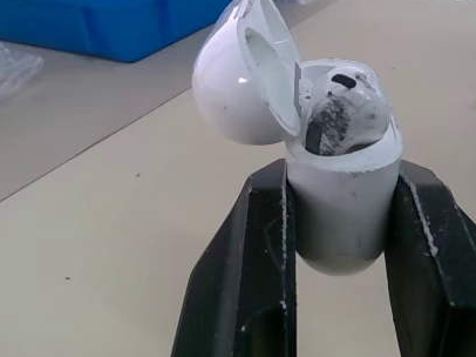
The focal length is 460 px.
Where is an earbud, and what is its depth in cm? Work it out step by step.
Pixel: (349, 112)
Opposite edges: (308, 110), (389, 110)
Apparent size = 389 - 308 = 81 px
Real size ≈ 1.4 cm
Depth = focal length * real size / apparent size = 460 * 1.4 / 81 = 8.0 cm
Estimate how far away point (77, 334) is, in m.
0.16
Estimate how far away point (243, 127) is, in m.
0.07
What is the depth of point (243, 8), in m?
0.07
